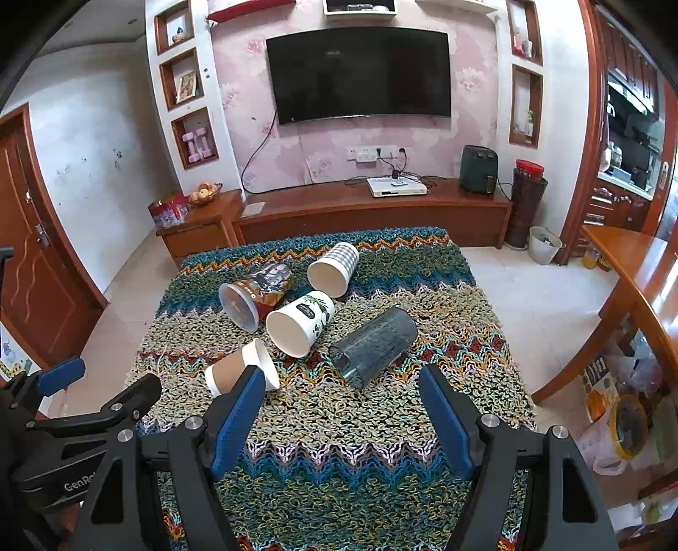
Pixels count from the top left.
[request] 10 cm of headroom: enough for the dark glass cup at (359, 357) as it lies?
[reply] Yep.
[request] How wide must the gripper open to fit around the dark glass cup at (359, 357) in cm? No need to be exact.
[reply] Approximately 6 cm.
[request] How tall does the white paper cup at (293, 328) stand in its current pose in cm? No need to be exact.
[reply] Approximately 8 cm.
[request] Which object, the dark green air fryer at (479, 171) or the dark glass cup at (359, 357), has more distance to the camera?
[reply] The dark green air fryer.
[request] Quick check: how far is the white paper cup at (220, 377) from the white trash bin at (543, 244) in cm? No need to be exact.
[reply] Approximately 183 cm.
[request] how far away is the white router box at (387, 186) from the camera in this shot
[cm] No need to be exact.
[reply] Approximately 140 cm.
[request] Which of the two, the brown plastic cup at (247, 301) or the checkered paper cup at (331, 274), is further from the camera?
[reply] The checkered paper cup.
